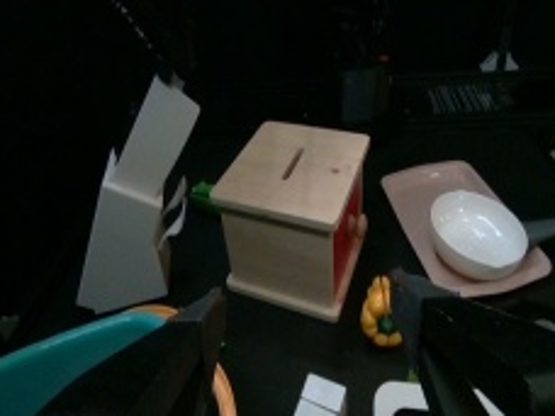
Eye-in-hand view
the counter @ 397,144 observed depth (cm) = 61.1
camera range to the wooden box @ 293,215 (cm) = 35.2
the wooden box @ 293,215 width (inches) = 5.6
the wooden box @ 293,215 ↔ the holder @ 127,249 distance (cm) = 17.8
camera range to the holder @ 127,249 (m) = 0.392
